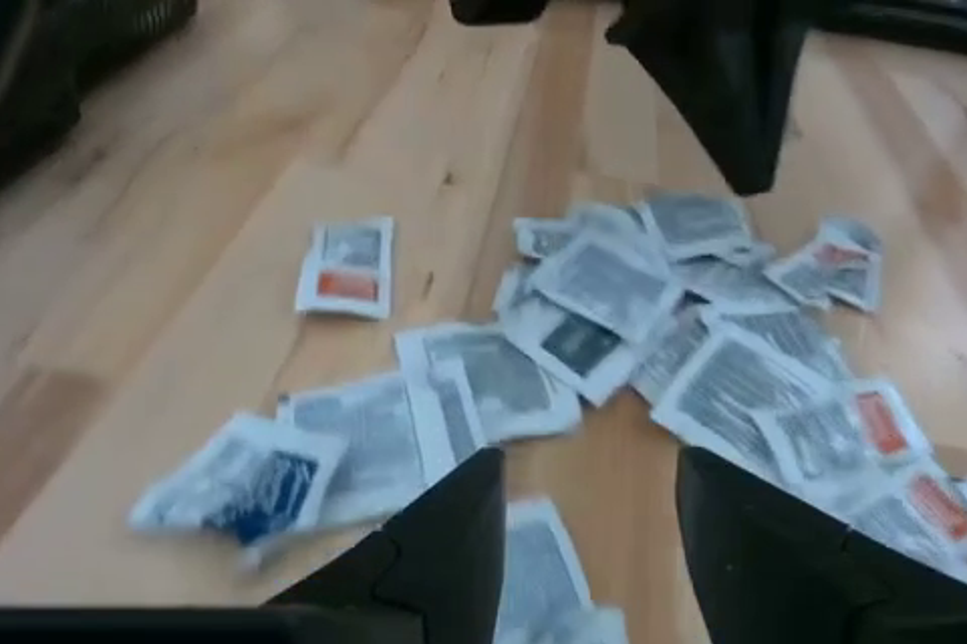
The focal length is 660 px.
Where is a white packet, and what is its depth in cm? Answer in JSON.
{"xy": [345, 274], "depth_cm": 24.6}
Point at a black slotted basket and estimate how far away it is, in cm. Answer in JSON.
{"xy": [95, 33], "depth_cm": 30.9}
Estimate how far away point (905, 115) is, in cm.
42.4
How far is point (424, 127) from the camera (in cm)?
33.9
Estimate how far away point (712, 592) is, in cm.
9.0
